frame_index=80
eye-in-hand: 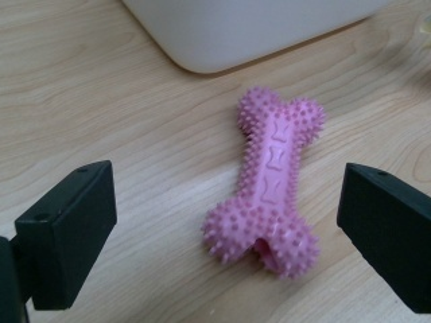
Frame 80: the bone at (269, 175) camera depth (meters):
0.160
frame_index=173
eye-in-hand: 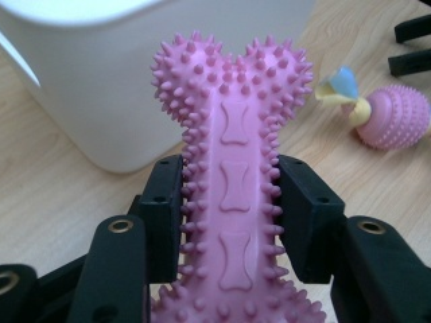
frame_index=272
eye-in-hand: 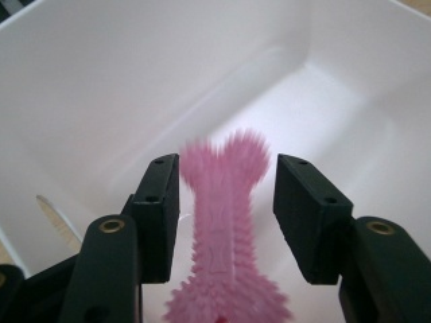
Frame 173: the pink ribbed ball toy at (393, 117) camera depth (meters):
0.254
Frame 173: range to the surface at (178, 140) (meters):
0.243
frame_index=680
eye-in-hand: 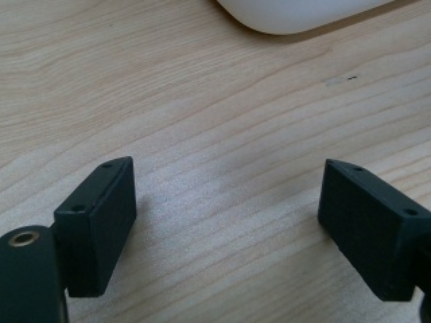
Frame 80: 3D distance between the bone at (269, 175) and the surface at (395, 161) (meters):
0.113
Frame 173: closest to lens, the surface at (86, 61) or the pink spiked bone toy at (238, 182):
pink spiked bone toy at (238, 182)
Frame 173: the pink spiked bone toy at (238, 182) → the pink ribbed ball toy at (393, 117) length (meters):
0.234
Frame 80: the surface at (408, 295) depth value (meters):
0.073
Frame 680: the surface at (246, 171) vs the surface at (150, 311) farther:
surface at (246, 171)
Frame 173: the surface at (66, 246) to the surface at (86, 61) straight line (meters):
0.147
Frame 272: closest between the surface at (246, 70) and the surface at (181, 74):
surface at (181, 74)
